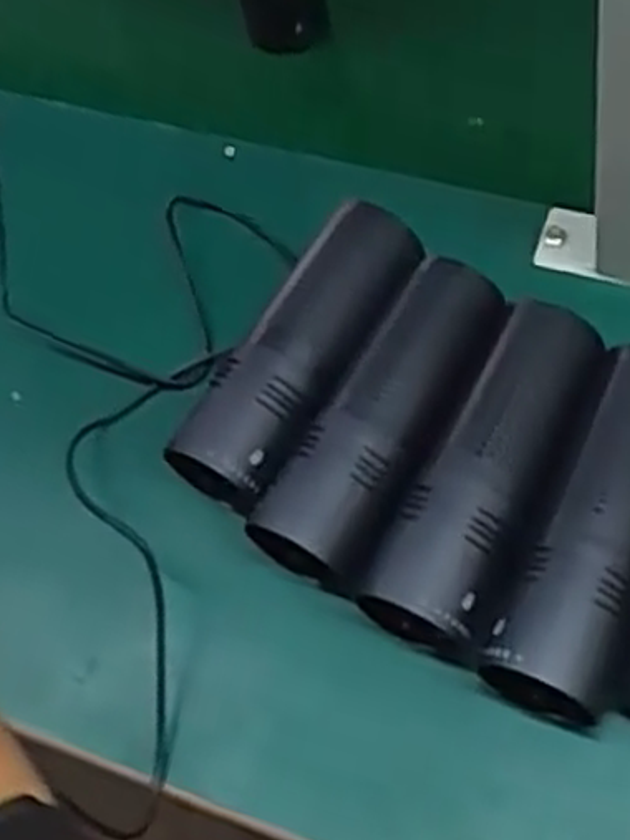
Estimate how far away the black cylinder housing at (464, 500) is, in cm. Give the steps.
Opposite edges: (567, 309), (403, 637)
True size ~ 16.9 cm
Size in the image = sqrt((567 - 403)**2 + (637 - 309)**2) = 367 px
Focal length ~ 1160 px
Distance = focal length * true size / size in the image = 1160 * 16.9 / 367 = 53.4 cm
